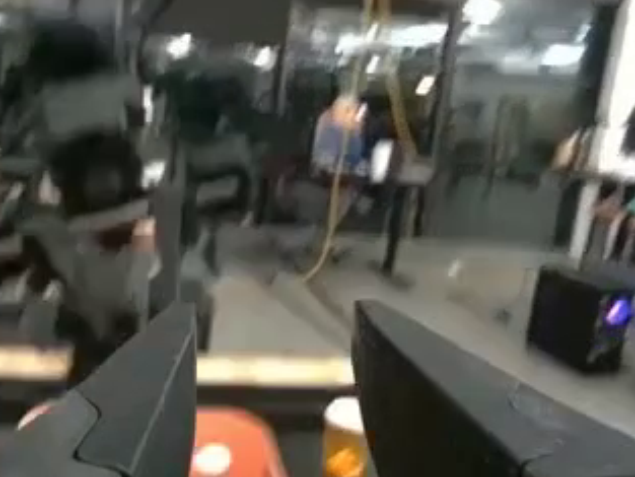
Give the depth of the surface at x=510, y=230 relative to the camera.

420 centimetres

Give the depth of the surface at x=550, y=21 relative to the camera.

401 centimetres

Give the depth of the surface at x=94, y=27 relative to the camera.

35 centimetres

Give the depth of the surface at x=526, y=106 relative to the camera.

405 centimetres

